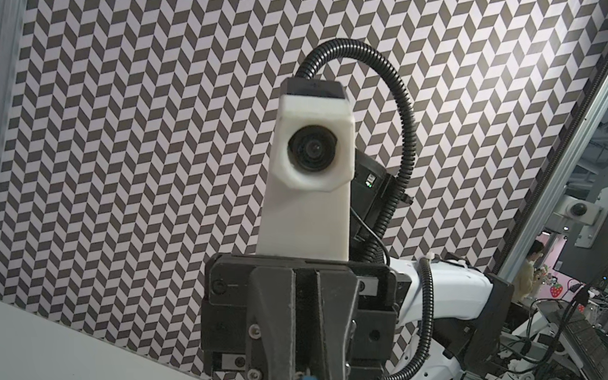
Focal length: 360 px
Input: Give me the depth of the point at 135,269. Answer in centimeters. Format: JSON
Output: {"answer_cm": 72.5}
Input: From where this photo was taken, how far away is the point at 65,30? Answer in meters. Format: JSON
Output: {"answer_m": 0.685}
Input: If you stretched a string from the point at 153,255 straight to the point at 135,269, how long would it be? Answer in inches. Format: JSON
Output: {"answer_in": 2.0}
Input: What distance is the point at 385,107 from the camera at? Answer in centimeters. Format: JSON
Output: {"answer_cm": 69.4}
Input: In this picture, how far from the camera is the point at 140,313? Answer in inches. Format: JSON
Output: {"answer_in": 28.8}
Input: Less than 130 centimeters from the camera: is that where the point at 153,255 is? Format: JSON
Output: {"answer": true}
